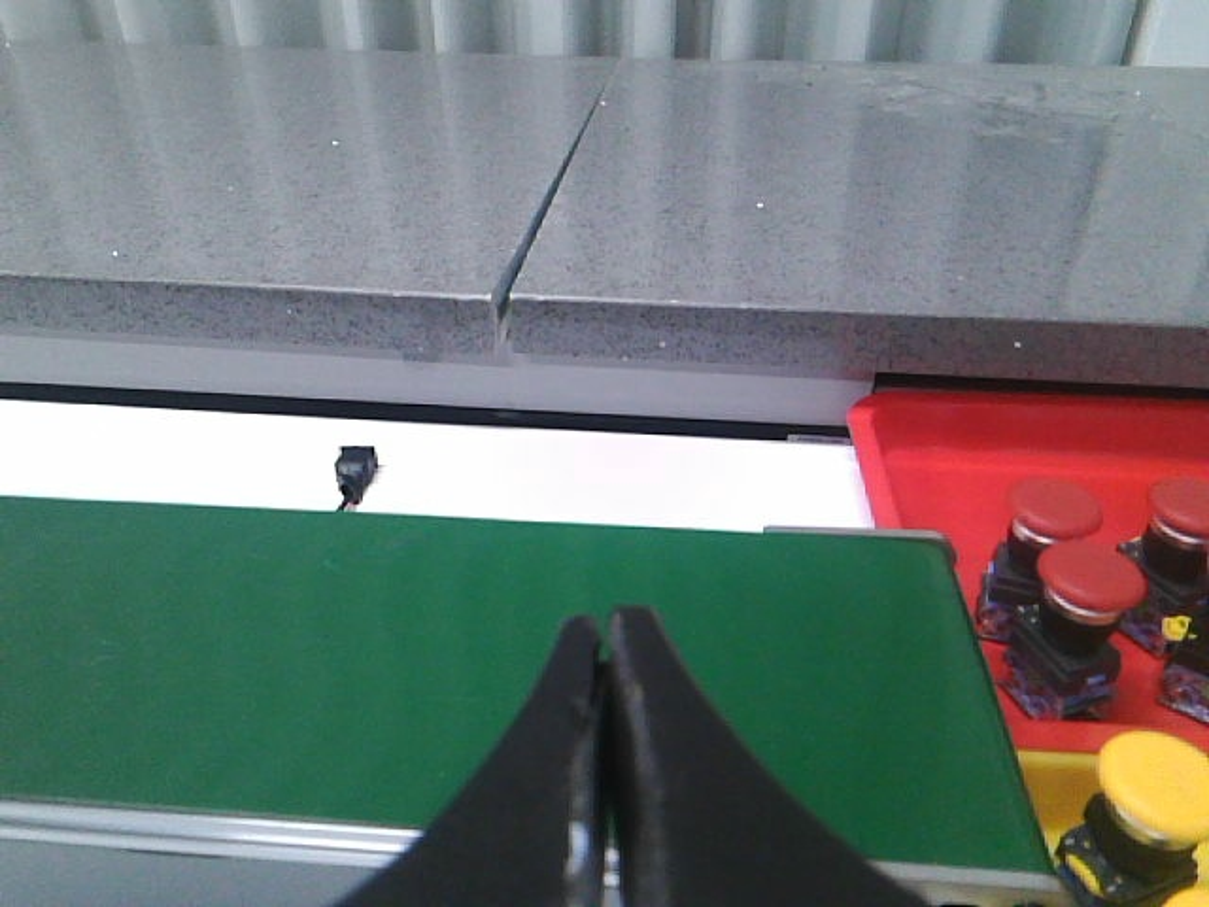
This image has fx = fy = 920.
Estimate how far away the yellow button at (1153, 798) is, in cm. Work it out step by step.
Real size ≈ 3.4 cm
Edge pixels: (1153, 732), (1153, 839)
Size in pixels = 839 - 732 = 107 px
Depth = focal length · real size / size in pixels = 920 · 3.4 / 107 = 29.2 cm
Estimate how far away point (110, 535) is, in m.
0.391
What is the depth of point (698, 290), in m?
0.527
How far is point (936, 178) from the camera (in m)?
0.690
